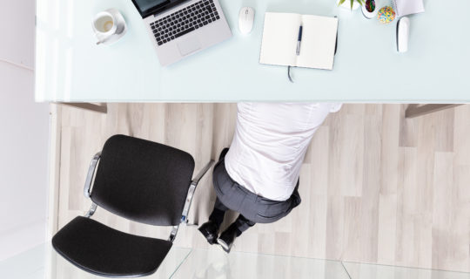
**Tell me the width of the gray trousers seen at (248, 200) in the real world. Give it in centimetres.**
35.7 centimetres

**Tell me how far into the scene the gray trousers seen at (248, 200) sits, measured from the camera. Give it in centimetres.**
174.1 centimetres

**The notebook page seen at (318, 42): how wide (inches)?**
6.2 inches

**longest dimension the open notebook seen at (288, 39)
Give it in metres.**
0.290 metres

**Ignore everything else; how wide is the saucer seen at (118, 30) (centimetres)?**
13.9 centimetres

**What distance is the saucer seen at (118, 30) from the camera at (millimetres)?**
1587 millimetres

